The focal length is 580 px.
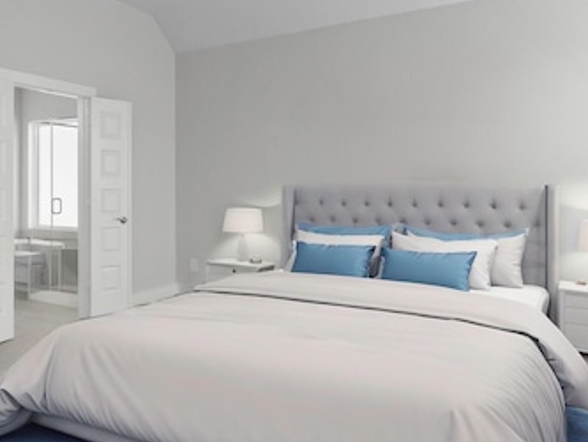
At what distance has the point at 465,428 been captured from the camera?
177cm

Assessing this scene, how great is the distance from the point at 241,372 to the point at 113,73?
391 cm

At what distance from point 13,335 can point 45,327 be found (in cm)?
36

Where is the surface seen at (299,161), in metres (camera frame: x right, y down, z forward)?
(0.03, -0.54, 5.30)

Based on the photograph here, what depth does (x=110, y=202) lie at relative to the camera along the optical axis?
16.6 feet

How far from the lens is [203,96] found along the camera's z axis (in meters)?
5.75

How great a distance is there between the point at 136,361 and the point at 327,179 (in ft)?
10.5

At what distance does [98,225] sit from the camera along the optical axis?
16.2ft

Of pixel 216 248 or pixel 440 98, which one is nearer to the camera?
pixel 440 98

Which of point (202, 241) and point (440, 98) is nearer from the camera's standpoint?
point (440, 98)

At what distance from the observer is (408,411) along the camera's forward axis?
6.04 ft

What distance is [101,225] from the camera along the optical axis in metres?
4.97

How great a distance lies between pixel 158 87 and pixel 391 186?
260cm

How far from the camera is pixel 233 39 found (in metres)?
5.51

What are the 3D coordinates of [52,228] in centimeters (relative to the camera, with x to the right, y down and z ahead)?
(-301, 10, 682)

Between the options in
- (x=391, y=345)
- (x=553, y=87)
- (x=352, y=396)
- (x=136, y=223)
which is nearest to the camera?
(x=352, y=396)

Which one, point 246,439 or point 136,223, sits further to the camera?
point 136,223

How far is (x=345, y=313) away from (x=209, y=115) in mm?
3438

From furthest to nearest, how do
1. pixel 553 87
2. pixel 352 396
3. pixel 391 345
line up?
pixel 553 87, pixel 391 345, pixel 352 396

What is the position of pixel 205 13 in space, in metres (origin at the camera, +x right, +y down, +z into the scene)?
(-0.84, -1.96, 5.33)

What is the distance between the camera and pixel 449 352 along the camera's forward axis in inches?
88.1

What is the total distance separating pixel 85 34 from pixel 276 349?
3.79 m

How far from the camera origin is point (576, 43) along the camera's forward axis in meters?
4.31
